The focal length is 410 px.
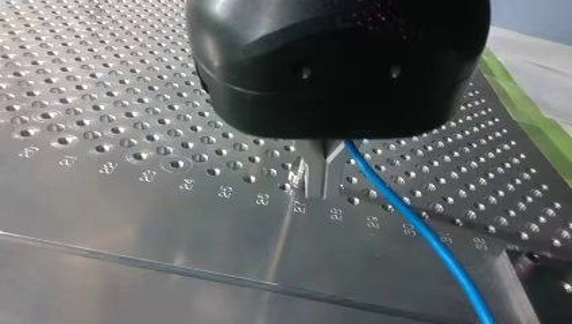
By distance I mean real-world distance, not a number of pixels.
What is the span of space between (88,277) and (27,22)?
0.28m

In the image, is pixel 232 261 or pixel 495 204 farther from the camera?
pixel 495 204

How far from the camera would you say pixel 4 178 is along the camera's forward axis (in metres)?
0.19

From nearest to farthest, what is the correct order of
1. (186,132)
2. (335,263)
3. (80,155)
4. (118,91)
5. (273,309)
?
1. (273,309)
2. (335,263)
3. (80,155)
4. (186,132)
5. (118,91)

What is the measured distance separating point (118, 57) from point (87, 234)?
0.624 feet

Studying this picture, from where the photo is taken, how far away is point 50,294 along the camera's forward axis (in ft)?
0.48

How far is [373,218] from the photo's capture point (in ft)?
0.73

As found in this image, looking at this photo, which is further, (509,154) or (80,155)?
(509,154)

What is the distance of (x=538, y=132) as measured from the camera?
0.37m

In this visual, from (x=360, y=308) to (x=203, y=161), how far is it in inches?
4.65

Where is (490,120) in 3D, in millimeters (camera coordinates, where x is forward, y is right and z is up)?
(366, 178, 48)

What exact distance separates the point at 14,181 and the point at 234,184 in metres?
0.10

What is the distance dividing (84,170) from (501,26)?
2.875ft

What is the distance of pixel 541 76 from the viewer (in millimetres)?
542

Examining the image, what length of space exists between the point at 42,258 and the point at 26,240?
0.01 meters

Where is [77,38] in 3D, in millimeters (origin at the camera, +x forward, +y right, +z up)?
(327, -170, 108)

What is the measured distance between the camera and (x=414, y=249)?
20.9 cm

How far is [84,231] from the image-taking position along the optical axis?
0.17m

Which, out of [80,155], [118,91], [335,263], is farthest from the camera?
[118,91]

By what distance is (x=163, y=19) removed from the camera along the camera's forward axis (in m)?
0.40

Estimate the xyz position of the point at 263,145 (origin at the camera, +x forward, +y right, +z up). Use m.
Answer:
(0.257, -0.017, 0.019)

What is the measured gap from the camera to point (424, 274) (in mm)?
195

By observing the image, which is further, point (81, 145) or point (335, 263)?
point (81, 145)
